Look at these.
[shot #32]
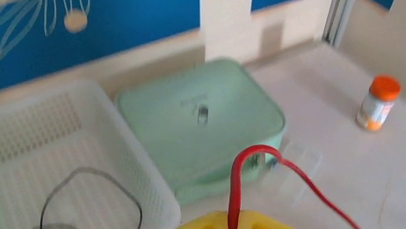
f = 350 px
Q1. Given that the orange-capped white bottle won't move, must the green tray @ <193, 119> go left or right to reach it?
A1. right

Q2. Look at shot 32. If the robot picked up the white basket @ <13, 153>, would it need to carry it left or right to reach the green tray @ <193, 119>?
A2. right

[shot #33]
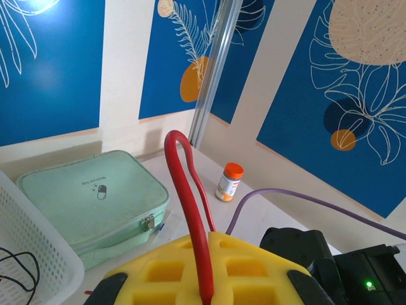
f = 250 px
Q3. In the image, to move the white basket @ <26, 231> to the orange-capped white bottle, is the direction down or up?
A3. up

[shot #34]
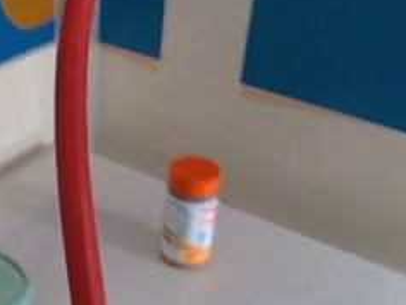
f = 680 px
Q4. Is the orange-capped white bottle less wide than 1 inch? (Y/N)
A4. N

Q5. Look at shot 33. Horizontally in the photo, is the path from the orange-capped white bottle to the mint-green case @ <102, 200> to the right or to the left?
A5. left

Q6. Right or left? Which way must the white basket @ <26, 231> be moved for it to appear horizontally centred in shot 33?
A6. right

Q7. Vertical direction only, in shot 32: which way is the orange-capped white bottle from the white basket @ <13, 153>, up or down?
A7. up

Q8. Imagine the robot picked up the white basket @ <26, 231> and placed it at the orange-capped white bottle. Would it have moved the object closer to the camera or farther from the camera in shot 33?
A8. farther

